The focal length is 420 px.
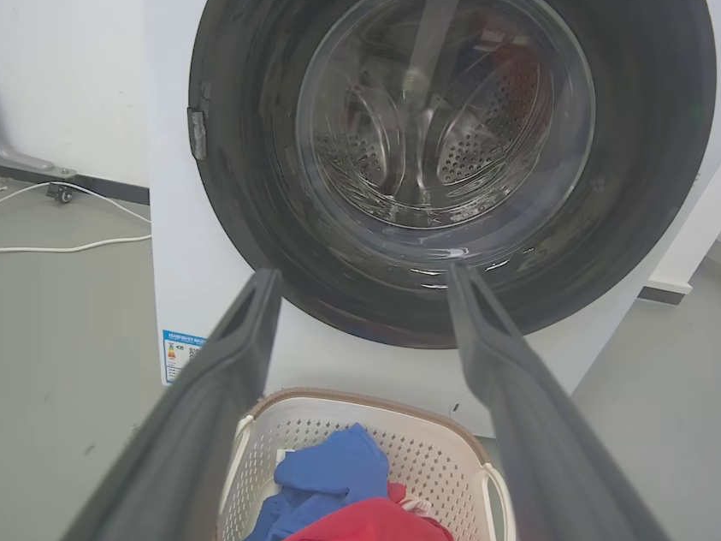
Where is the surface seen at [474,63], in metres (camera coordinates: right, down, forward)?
(0.116, -0.212, 0.412)

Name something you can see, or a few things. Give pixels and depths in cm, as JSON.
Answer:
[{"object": "white laundry basket", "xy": [471, 458], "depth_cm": 52.0}]

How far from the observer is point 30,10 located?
89.3 centimetres

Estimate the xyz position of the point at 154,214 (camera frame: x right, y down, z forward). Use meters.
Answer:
(-0.239, -0.065, 0.495)

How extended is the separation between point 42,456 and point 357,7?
67.8 cm

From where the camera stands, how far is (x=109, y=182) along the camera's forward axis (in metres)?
1.126

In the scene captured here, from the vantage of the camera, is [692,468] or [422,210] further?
[692,468]

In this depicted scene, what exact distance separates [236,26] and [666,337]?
122.7 cm

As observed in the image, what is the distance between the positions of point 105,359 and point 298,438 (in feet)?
1.244

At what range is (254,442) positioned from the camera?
1.702 feet

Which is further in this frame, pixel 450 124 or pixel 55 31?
pixel 55 31

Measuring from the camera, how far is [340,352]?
59.4 cm

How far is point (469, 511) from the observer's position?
505 millimetres

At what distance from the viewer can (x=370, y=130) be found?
1.526 ft

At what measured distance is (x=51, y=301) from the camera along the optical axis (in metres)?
0.807

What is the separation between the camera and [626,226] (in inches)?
16.38

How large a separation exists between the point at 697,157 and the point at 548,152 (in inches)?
5.37

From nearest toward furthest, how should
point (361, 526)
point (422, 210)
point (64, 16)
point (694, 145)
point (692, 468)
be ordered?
point (694, 145) < point (361, 526) < point (422, 210) < point (692, 468) < point (64, 16)
